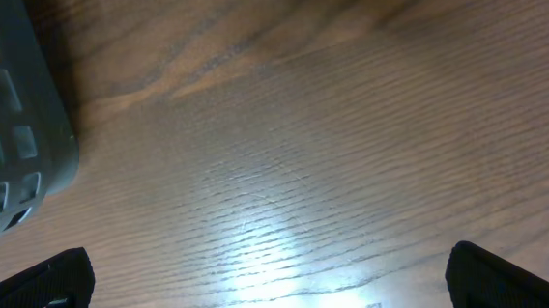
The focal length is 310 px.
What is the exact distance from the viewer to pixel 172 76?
0.724 ft

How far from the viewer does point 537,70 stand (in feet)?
0.593

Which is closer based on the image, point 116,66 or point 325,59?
point 325,59

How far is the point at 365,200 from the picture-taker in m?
0.211

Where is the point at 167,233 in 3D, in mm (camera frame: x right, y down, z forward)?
(-82, 61, 242)

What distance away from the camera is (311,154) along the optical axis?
21.3 cm

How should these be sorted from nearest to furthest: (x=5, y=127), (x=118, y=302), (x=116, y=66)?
(x=5, y=127) < (x=116, y=66) < (x=118, y=302)

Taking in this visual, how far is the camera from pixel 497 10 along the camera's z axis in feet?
0.589

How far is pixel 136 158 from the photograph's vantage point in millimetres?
236

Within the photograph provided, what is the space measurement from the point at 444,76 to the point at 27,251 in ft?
1.151

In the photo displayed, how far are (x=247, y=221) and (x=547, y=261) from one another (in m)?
0.197

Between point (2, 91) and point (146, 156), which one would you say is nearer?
point (2, 91)

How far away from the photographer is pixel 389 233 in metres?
0.212

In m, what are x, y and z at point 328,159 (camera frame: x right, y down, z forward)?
(0.036, 0.004, 0.211)

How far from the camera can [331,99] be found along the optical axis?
0.671ft

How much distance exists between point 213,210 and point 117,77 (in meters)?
0.119

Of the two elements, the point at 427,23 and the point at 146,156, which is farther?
the point at 146,156

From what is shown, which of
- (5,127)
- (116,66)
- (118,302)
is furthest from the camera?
(118,302)

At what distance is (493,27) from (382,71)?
0.067 metres

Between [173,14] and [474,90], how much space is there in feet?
0.655

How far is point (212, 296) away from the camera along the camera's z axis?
0.245m

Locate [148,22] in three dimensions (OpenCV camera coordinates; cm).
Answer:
(-8.7, -9.1, 21.7)

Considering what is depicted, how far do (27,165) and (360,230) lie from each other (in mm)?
212
